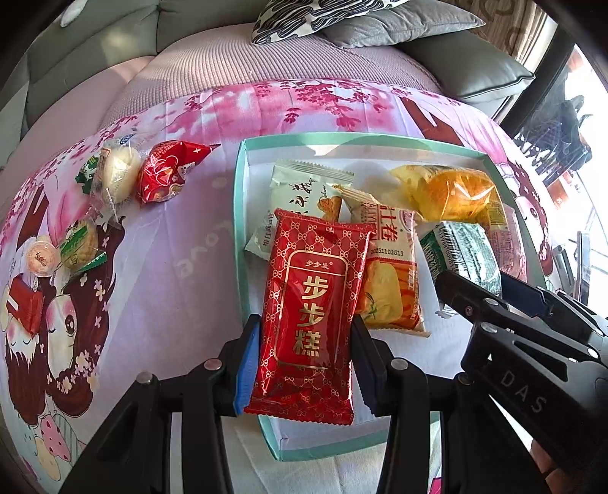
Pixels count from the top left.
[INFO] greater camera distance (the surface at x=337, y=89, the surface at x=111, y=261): surface at x=337, y=89
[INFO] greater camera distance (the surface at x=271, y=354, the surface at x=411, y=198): surface at x=411, y=198
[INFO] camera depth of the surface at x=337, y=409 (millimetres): 99
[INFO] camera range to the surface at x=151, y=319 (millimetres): 145
